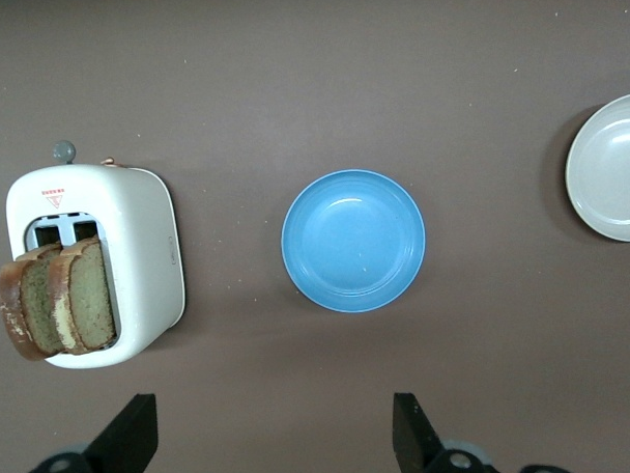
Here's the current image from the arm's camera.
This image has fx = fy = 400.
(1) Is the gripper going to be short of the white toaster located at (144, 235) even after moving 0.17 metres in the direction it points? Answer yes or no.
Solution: yes
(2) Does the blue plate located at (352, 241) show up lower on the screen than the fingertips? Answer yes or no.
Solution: No.
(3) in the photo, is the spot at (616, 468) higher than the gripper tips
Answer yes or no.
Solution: No.
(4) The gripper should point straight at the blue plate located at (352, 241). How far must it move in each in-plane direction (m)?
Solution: Go 0.082 metres right and 0.039 metres up.
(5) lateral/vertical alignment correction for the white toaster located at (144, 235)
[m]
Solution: 0.171 metres left and 0.052 metres up.
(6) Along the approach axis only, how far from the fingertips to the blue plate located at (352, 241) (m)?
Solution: 0.411 metres along the approach axis.
